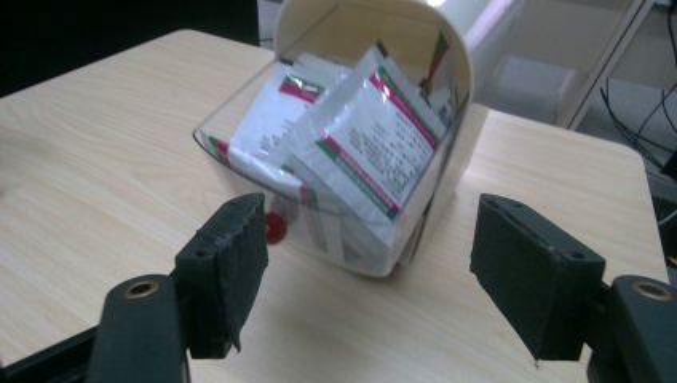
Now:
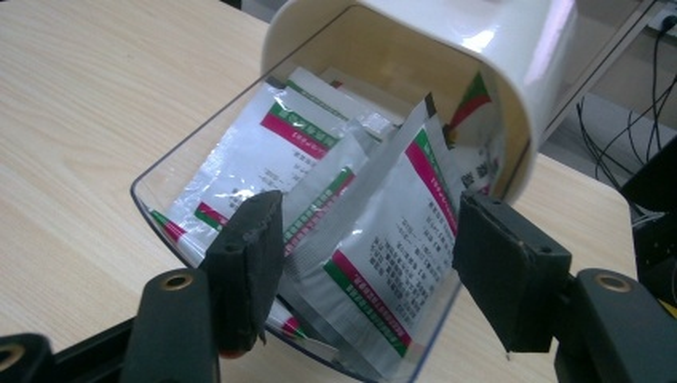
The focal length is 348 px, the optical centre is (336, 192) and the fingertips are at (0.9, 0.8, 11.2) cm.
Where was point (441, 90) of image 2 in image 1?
[419, 60]
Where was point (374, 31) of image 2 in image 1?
[361, 20]
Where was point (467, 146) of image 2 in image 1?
[439, 88]
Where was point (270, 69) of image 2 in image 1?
[281, 53]
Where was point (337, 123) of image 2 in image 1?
[334, 80]
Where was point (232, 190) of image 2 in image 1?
[262, 137]
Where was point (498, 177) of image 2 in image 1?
[455, 107]
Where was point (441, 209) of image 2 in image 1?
[413, 118]
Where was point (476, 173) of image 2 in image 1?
[448, 105]
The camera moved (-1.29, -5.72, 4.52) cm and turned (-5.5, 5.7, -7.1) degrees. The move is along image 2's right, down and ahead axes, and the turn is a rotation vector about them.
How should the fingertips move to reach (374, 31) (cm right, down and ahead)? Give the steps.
In image 1: (361, 20)
Lens distortion: small
Without the rotation = (361, 20) rotated by (5.5, -5.7, 7.1) degrees = (351, -20)
Shift in y = -20 − 31 = -51 px
Pixels from centre = -20 − 192 = -212 px
Depth = (focal length × move down − pixels from centre × move ahead) / shift = (348 × (-5.72) − (-212) × 4.52) / (-51) = (-1990.56 − (-958.24)) / (-51) = -1032.32 / (-51) = 20.2 cm
Right of the camera ≈ 2.2 cm
Down from the camera ≈ -9.5 cm
From the fingertips = (right, down, depth) − fingertips = (2.2, -9.5, 20.2) − (0.9, 0.8, 11.2) = (1.3, -10.3, 9.0) cm
Between the fingers? no
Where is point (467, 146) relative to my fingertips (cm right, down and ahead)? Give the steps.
In image 1: (439, 88)
Lens distortion: small
Without the rotation = (439, 88) rotated by (5.5, -5.7, 7.1) degrees = (419, 65)
Shift in y = 65 − 146 = -81 px
Pixels from centre = 65 − 192 = -127 px
Depth = (focal length × move down − pixels from centre × move ahead) / shift = (348 × (-5.72) − (-127) × 4.52) / (-81) = (-1990.56 − (-574.04)) / (-81) = -1416.52 / (-81) = 17.5 cm
Right of the camera = (x − centre x) × depth / focal length = (467 − 336) × 17.5 / 348 = 6.6 cm
Down from the camera = (y − centre y) × depth / focal length = (146 − 192) × 17.5 / 348 = -2.3 cm
From the fingertips = (right, down, depth) − fingertips = (6.6, -2.3, 17.5) − (0.9, 0.8, 11.2) = (5.7, -3.1, 6.3) cm
Between the fingers? no
